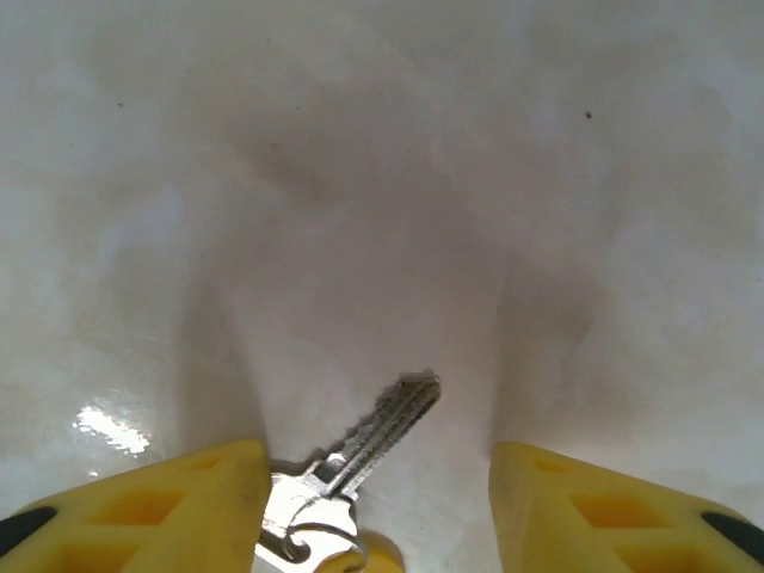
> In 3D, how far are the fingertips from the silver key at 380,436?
Around 0.5 cm
